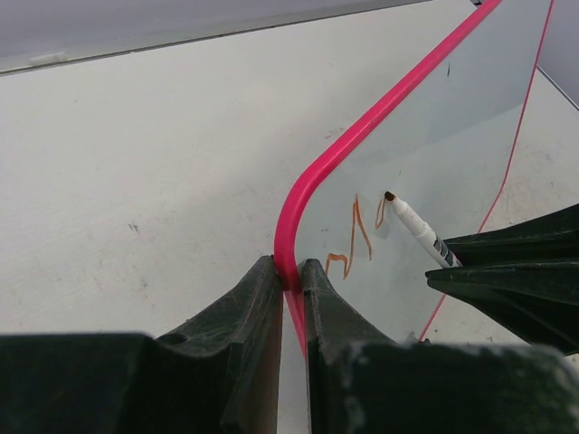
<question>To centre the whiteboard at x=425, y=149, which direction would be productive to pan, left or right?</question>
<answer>right</answer>
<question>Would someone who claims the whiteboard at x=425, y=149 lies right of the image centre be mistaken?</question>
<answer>no</answer>
